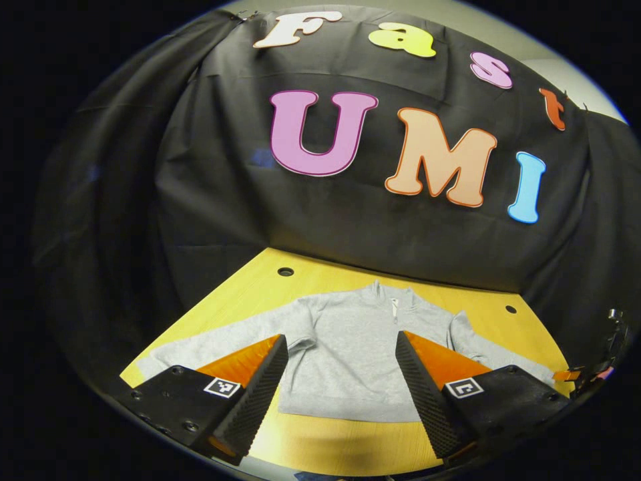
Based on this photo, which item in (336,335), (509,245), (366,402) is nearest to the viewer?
(366,402)

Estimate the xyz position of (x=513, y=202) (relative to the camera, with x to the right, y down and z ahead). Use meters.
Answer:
(0.602, -0.147, 0.459)

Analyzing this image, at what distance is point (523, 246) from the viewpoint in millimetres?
491

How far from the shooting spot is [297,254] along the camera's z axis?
781 mm

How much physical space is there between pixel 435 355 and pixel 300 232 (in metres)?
0.634

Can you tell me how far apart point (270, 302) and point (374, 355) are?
0.298 m

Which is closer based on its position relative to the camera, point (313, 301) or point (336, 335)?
point (336, 335)

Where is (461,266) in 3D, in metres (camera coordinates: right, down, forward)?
(0.462, 0.098, 0.592)

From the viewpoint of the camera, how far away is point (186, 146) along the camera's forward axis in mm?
567

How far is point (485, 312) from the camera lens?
49.5 centimetres

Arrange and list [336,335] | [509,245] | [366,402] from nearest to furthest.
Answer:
[366,402] < [336,335] < [509,245]

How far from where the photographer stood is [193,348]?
0.320 meters

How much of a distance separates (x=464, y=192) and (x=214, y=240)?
2.751 feet

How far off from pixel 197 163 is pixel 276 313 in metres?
0.602

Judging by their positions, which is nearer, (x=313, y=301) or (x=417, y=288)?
(x=313, y=301)

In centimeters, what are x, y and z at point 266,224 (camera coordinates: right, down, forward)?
(-18.9, -6.4, 72.2)

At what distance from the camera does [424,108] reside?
17.04 inches

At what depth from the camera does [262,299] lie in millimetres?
535

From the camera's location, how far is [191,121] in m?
0.526

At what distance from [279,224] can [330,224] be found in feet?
0.578

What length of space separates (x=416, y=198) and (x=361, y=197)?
0.159m

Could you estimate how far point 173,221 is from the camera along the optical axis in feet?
2.120

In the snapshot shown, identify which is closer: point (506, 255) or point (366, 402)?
point (366, 402)
